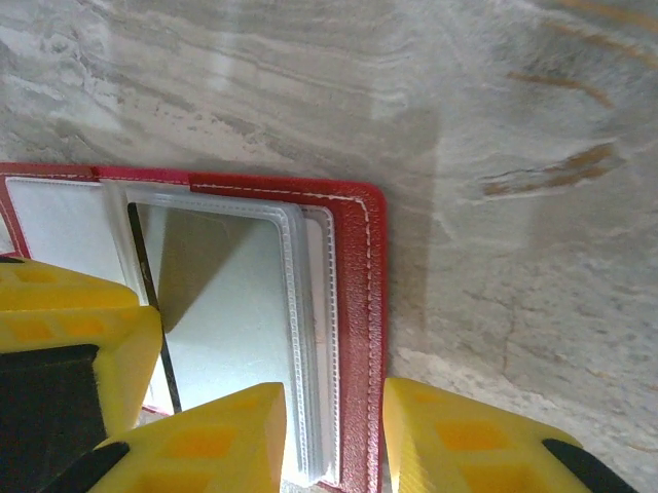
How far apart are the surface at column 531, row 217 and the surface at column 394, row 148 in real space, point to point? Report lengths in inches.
1.3
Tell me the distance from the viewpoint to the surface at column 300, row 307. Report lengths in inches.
4.2
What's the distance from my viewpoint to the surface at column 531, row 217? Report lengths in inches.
3.2
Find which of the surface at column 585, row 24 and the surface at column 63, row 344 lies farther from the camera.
surface at column 63, row 344
